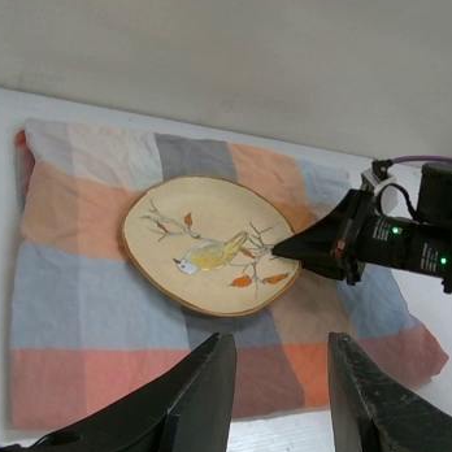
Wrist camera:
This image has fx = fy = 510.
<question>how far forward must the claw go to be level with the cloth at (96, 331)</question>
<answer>0.18 metres.</answer>
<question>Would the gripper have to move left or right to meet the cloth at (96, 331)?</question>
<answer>Left.</answer>
